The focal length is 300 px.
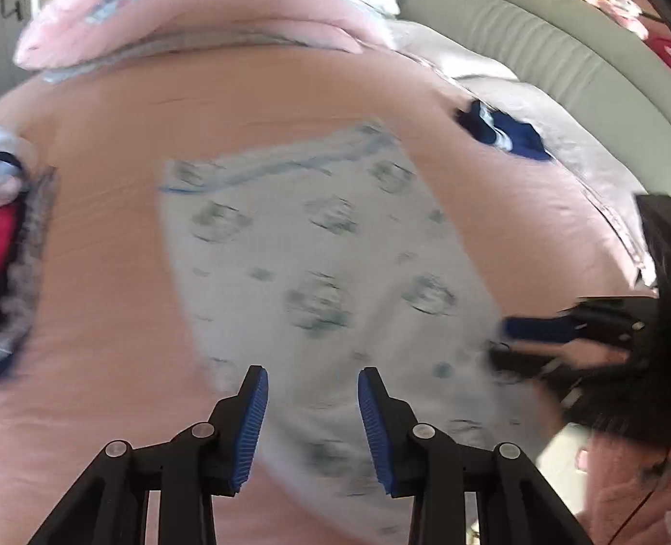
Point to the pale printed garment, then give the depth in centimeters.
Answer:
[316, 275], 21.9 centimeters

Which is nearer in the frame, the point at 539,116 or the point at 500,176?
the point at 500,176

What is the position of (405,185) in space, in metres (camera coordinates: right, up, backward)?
(0.078, 0.097, -0.316)

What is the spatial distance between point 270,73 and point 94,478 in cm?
57.9

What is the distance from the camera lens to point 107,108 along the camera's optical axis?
32.7 centimetres

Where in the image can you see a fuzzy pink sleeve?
(629, 494)

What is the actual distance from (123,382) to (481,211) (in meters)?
0.386

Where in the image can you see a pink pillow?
(200, 19)

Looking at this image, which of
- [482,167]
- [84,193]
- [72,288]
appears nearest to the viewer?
[72,288]

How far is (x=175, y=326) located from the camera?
181 millimetres

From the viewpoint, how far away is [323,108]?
1.269 ft

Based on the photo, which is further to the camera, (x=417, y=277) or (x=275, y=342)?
(x=417, y=277)

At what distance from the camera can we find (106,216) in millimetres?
218

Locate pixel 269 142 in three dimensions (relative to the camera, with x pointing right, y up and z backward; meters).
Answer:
(-0.073, 0.150, -0.314)

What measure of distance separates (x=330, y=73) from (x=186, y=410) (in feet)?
1.909

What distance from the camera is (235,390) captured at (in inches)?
6.46

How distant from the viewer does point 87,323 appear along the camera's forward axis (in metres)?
0.164

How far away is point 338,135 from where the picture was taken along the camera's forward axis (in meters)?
0.348

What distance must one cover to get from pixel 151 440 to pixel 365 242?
0.217 m

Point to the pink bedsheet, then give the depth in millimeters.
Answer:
(113, 126), 300 millimeters

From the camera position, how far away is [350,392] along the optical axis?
18.0 cm
